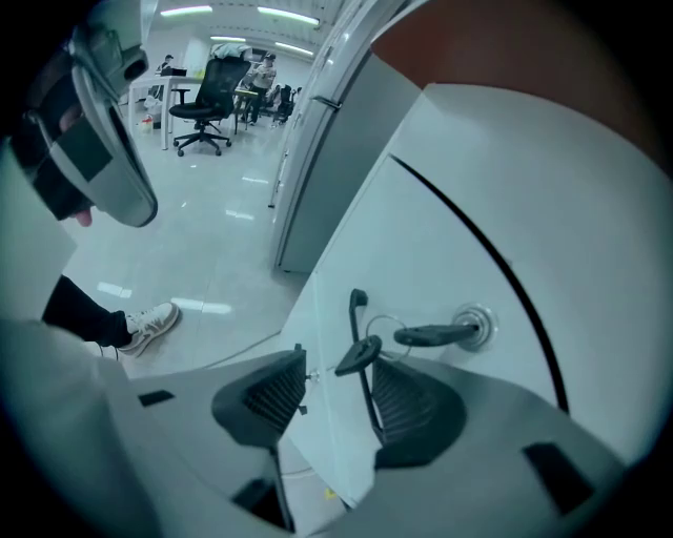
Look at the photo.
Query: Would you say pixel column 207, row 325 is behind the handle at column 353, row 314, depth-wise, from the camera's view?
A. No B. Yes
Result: B.
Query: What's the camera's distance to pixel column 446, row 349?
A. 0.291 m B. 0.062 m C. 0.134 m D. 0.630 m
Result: B.
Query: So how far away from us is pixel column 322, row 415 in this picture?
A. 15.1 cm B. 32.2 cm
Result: A.
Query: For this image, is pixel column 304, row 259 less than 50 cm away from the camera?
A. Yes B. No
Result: B.
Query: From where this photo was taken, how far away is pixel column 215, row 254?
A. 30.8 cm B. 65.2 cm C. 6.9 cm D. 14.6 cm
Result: B.
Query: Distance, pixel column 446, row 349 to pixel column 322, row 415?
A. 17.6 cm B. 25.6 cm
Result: A.
